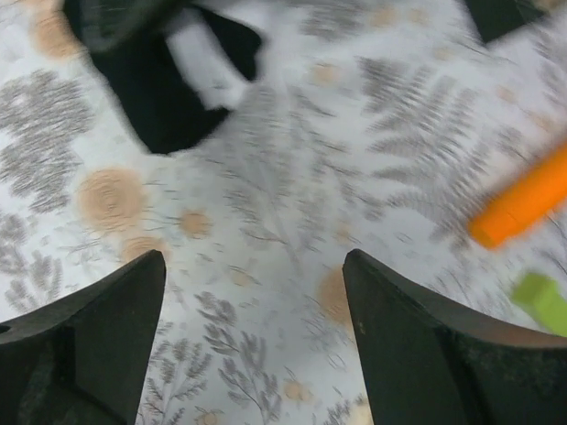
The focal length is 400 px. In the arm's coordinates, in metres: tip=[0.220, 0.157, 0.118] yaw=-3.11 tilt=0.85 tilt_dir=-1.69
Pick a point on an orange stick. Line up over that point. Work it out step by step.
Orange stick: at (566, 175)
Spot straight below the gripper: (226, 230)
Error right in the image ≈ 0.231 m
Error up in the image ≈ 0.036 m
Image right, in the arm's axes = (cos(yaw), sin(yaw)) = (cos(-3.11), sin(-3.11)) = (-1.000, -0.032)
Image up, in the arm's axes = (-sin(yaw), cos(yaw)) = (0.032, -1.000)
Move = error right * image right + error up * image up = 0.231 * (-1.000, -0.032) + 0.036 * (0.032, -1.000) = (-0.230, -0.043) m
Target = tip + move = (0.220, 0.157) + (-0.230, -0.043) = (-0.010, 0.114) m
Distance to move = sqrt((-0.230)^2 + (-0.043)^2) = 0.234 m
Lined up already (within 0.02 m)? 0.234 >= 0.02, so no
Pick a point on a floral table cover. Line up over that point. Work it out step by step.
Floral table cover: at (393, 118)
Spot straight below the gripper: (226, 230)
Error right in the image ≈ 0.117 m
Error up in the image ≈ 0.076 m
Image right, in the arm's axes = (cos(yaw), sin(yaw)) = (cos(-3.11), sin(-3.11)) = (-1.000, -0.032)
Image up, in the arm's axes = (-sin(yaw), cos(yaw)) = (0.032, -1.000)
Move = error right * image right + error up * image up = 0.117 * (-1.000, -0.032) + 0.076 * (0.032, -1.000) = (-0.115, -0.080) m
Target = tip + move = (0.220, 0.157) + (-0.115, -0.080) = (0.105, 0.077) m
Distance to move = sqrt((-0.115)^2 + (-0.080)^2) = 0.140 m
Lined up already (within 0.02 m)? 0.140 >= 0.02, so no
